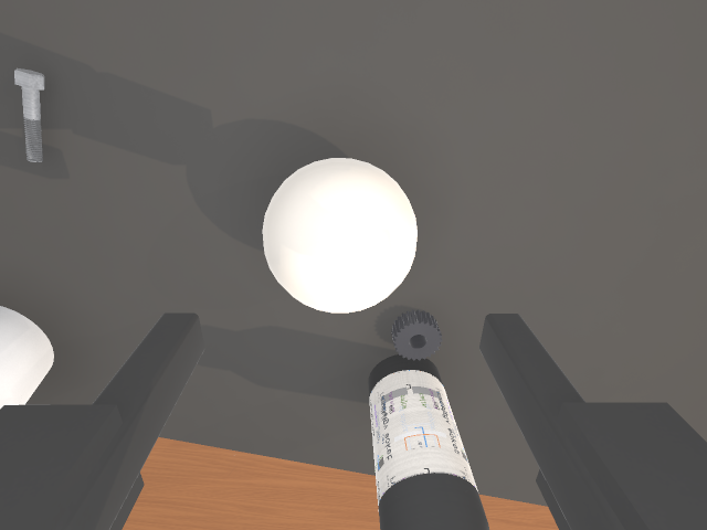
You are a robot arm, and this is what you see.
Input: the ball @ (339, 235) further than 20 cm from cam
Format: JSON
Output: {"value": false}
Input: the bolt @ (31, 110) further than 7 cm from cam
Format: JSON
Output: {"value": true}
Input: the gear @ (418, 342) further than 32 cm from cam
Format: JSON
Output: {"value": false}
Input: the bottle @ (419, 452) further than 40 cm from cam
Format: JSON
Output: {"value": false}
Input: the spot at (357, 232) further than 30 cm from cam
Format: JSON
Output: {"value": false}
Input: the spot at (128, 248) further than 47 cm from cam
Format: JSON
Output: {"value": false}
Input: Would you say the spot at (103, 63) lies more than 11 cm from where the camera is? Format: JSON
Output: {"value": true}
